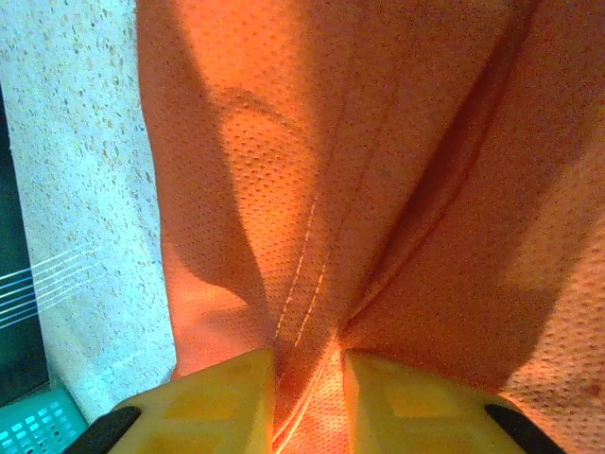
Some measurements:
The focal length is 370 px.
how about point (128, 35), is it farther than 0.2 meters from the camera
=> nope
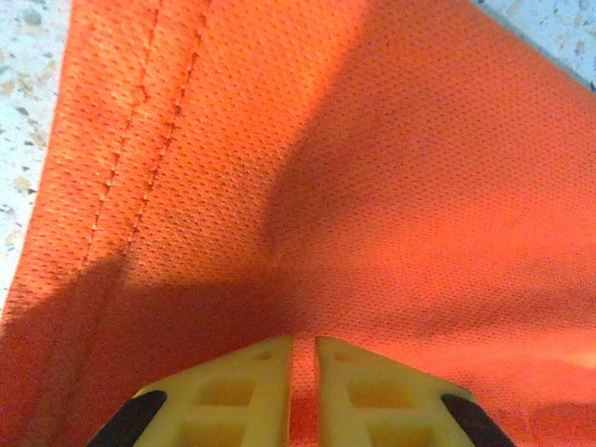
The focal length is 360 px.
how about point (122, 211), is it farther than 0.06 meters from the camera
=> yep
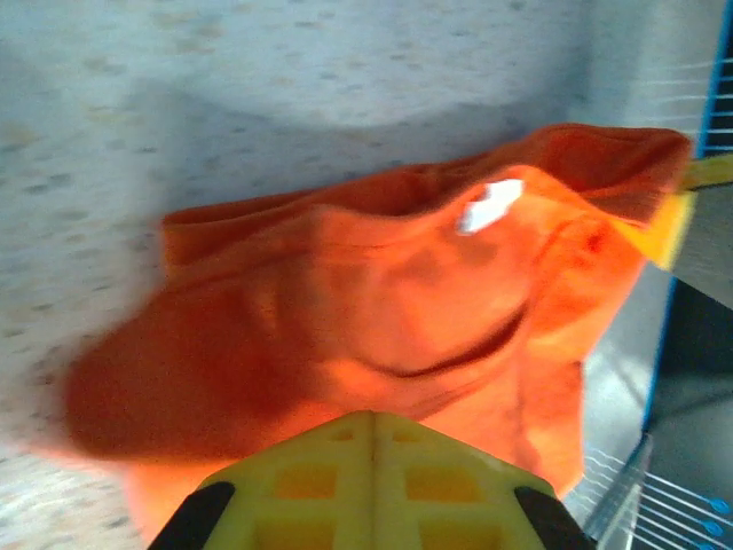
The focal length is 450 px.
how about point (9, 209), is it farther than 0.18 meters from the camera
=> nope
